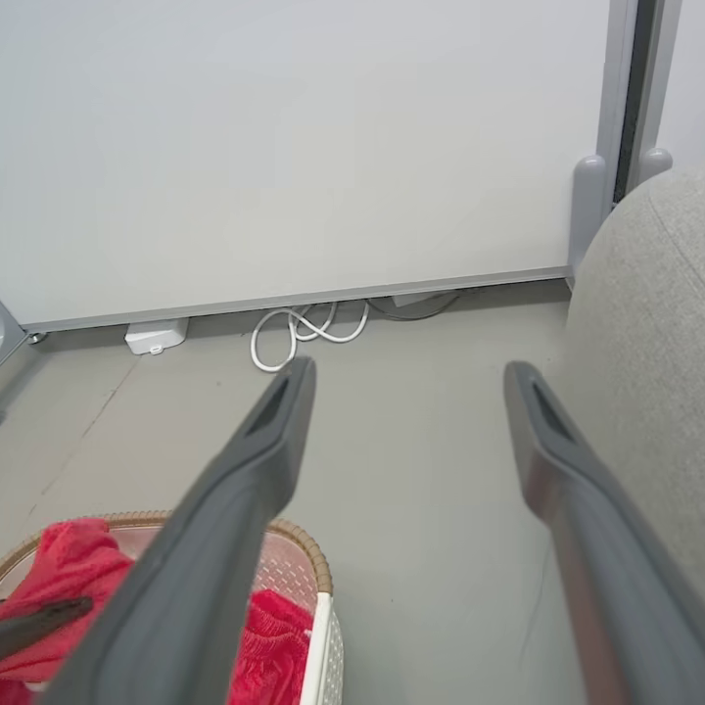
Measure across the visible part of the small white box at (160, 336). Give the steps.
Physical size ≈ 9.9 cm
Endpoints: (125, 341), (185, 334)
Apparent size = sqrt((185 - 125)^2 + (341 - 334)^2) = 60 px
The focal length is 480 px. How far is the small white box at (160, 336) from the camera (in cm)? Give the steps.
Distance from the camera = focal length * physical size / apparent size = 480 * 9.9 / 60 = 79.2 cm
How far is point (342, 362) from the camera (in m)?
0.732
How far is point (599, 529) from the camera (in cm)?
6.7
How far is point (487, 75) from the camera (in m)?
0.536
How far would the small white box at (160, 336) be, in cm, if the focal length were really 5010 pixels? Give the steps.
Distance from the camera = focal length * physical size / apparent size = 5010 * 9.9 / 60 = 826.6 cm
